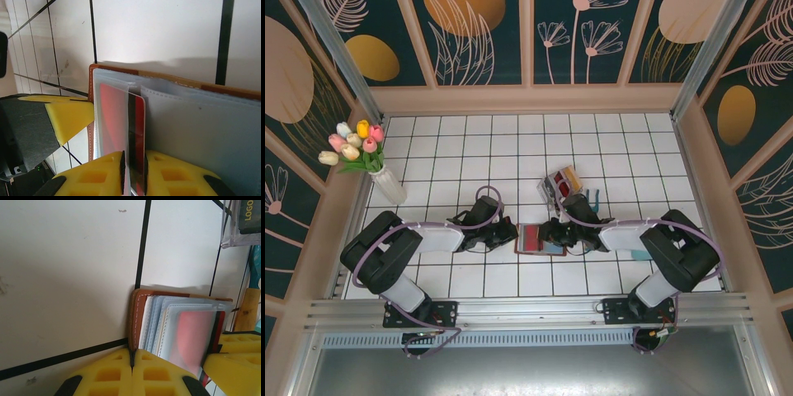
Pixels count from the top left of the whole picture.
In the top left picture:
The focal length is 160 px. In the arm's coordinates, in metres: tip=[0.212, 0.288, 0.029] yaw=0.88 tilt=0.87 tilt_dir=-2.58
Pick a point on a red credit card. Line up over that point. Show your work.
Red credit card: at (139, 122)
Spot straight below the gripper: (133, 159)
Gap right in the picture ~ 0.004 m
Gap up in the picture ~ 0.023 m
Picture right, in the arm's axes = (cos(yaw), sin(yaw)) = (cos(0.88), sin(0.88)) = (0.637, 0.771)
Picture up, in the arm's axes = (-sin(yaw), cos(yaw)) = (-0.771, 0.637)
Move = gap right * picture right + gap up * picture up = 0.004 * (0.637, 0.771) + 0.023 * (-0.771, 0.637) = (-0.015, 0.018) m
Target = tip + move = (0.212, 0.288) + (-0.015, 0.018) = (0.197, 0.306) m
Length of the move = sqrt((-0.015)**2 + 0.018**2) = 0.023 m
Lined up already (within 0.02 m)? 0.023 >= 0.02, so no
